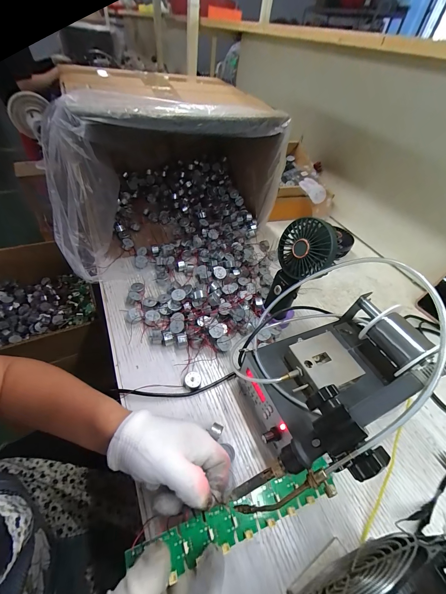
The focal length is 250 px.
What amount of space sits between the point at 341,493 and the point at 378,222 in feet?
1.931

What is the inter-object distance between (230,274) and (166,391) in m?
0.246

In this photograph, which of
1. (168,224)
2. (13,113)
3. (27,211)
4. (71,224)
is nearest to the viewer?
(71,224)

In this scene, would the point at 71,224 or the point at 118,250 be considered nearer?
the point at 71,224

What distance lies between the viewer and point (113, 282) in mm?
465

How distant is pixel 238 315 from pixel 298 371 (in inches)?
5.69

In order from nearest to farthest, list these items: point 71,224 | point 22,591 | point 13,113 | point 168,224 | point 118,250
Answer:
point 22,591 → point 71,224 → point 118,250 → point 168,224 → point 13,113

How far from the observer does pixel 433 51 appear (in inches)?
12.68

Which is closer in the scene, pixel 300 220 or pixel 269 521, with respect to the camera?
pixel 269 521

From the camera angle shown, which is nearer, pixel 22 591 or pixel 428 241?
pixel 22 591

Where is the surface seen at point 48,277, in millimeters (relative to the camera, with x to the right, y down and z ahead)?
(-446, -49, 653)

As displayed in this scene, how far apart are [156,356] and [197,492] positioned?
19.8cm

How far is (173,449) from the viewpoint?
23.2 centimetres

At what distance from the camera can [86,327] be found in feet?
1.626

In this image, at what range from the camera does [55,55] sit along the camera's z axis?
1.012 meters

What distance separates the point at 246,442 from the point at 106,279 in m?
0.352

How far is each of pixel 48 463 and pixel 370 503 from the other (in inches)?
18.75

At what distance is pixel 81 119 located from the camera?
0.311 m

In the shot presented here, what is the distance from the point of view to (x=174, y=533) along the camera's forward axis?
0.699 ft

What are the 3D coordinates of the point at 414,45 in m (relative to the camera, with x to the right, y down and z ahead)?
(0.258, -0.339, 0.343)

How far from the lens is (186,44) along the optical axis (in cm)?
111.2

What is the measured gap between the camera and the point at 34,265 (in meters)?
0.631

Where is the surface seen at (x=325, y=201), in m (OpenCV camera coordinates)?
(0.262, -0.245, 0.652)
